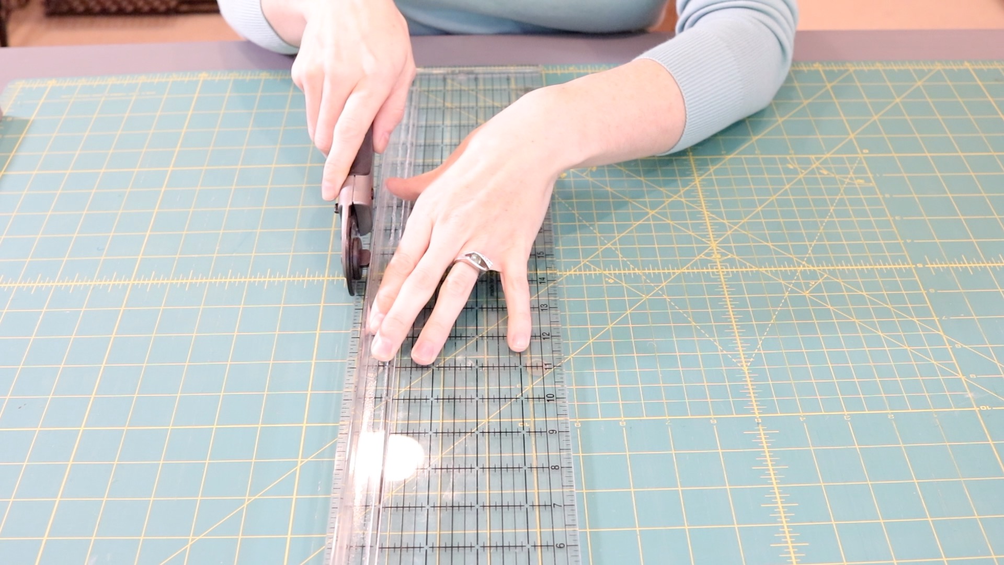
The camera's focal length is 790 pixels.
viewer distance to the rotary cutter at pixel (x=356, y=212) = 0.62 meters
